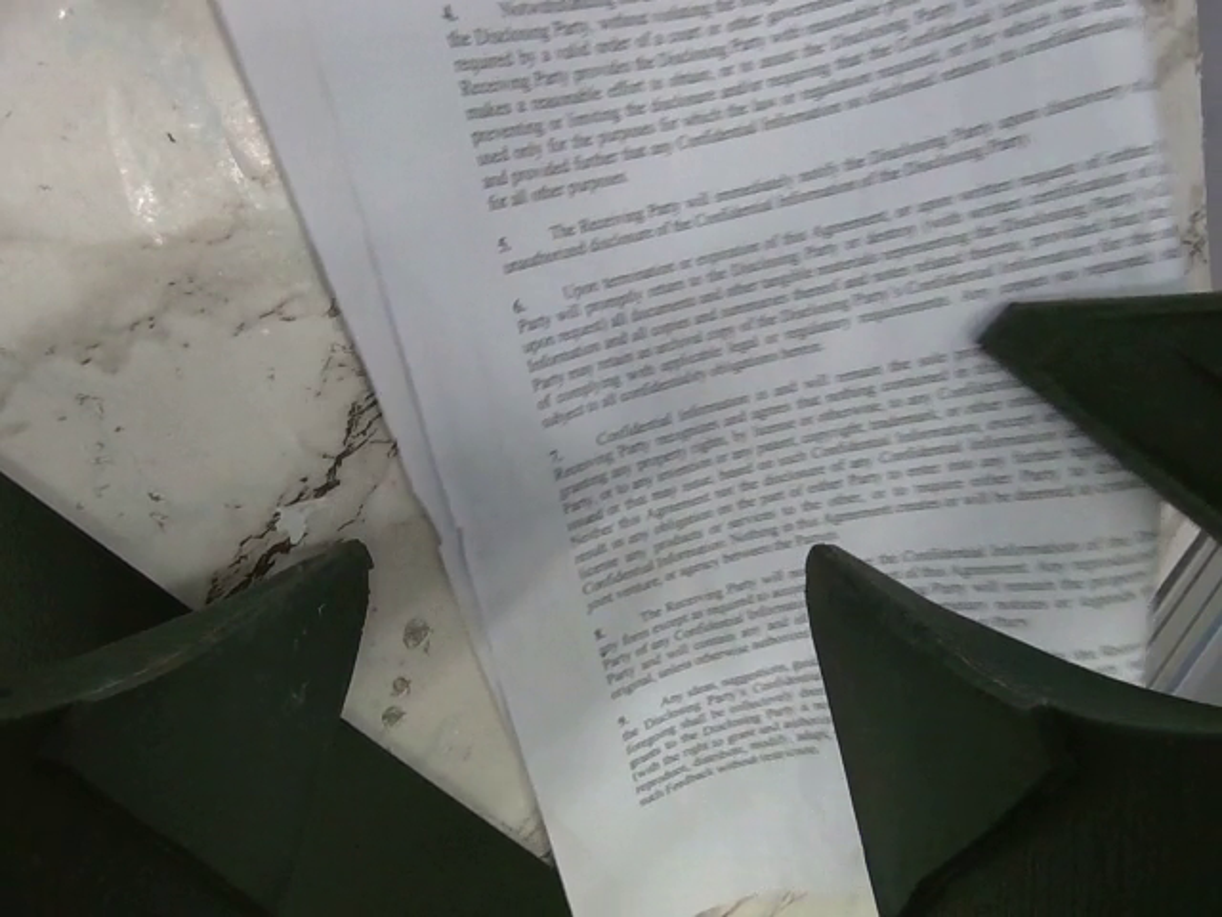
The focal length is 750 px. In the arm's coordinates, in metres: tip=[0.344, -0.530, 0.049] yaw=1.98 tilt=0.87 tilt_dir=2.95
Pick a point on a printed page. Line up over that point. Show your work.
Printed page: at (697, 247)
Going straight down, the gripper lands at: (521, 530)
Gap right in the image ≈ 0.044 m
Gap up in the image ≈ 0.065 m
Image right, in the arm's axes = (cos(yaw), sin(yaw)) = (cos(1.98), sin(1.98)) = (-0.398, 0.917)
Image up, in the arm's axes = (-sin(yaw), cos(yaw)) = (-0.917, -0.398)
Move = gap right × image right + gap up × image up = 0.044 × (-0.398, 0.917) + 0.065 × (-0.917, -0.398) = (-0.077, 0.014) m
New position = tip + move = (0.344, -0.530) + (-0.077, 0.014) = (0.267, -0.516) m
Length of the move = √((-0.077)² + 0.014²) = 0.078 m
Lined up already (within 0.02 m)? 0.078 ≥ 0.02, so no
